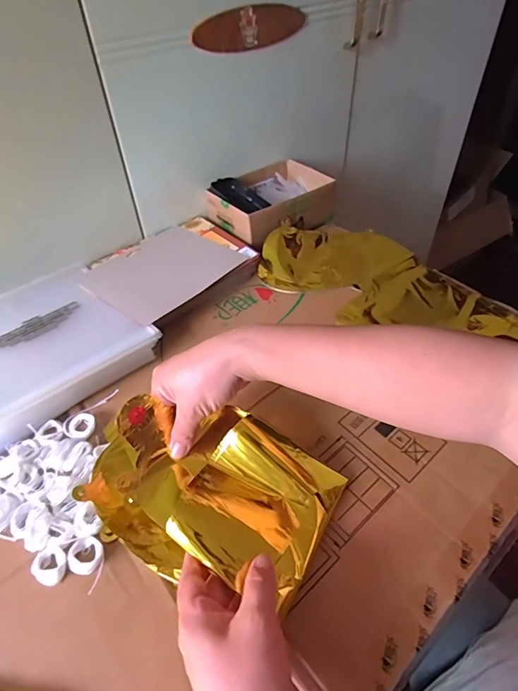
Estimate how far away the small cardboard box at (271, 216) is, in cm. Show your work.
Edge pixels: (216, 223), (334, 179)
Physical size ~ 21.2 cm
Size in the image = sqrt((334 - 216)**2 + (223 - 179)**2) = 126 px
Focal length ~ 410 px
Distance from the camera = focal length * physical size / size in the image = 410 * 21.2 / 126 = 69.0 cm
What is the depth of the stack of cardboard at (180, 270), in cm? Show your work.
Edge pixels: (81, 285), (257, 254)
Physical size ~ 26.5 cm
Size in the image = sqrt((257 - 81)**2 + (285 - 254)**2) = 179 px
Distance from the camera = focal length * physical size / size in the image = 410 * 26.5 / 179 = 60.7 cm
